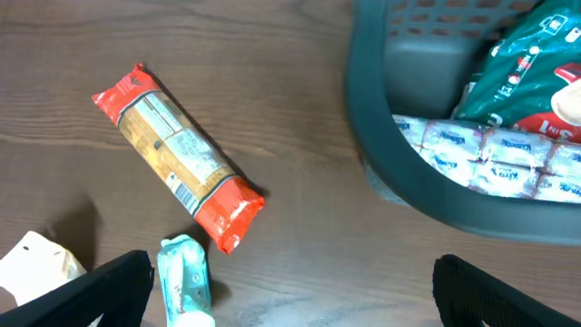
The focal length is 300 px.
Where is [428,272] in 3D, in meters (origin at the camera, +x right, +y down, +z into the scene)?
(0.173, 0.138, 0.373)

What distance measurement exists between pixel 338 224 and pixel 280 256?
0.087m

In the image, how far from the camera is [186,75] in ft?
1.520

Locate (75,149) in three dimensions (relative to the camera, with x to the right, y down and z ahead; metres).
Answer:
(-0.331, -0.022, 0.447)

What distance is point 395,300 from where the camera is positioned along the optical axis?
0.368 metres

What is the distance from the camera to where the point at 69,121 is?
46.0cm

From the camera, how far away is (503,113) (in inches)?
12.30

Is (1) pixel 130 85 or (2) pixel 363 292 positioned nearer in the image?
(2) pixel 363 292

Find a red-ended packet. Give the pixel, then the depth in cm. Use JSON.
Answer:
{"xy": [177, 154], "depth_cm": 39.3}

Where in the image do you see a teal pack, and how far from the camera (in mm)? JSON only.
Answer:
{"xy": [186, 282], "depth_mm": 352}

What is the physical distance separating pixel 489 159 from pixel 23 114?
65.2 centimetres

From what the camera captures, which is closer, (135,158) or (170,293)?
(170,293)

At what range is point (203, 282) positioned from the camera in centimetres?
37.1

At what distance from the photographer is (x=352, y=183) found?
406 millimetres

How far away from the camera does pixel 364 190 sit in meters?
0.402

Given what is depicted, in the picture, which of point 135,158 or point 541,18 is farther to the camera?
point 135,158

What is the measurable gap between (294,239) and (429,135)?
21.2 cm

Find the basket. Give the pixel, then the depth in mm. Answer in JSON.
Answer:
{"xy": [381, 136], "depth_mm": 132}

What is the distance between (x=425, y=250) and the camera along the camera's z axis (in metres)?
0.379

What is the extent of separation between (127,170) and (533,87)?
1.694 ft
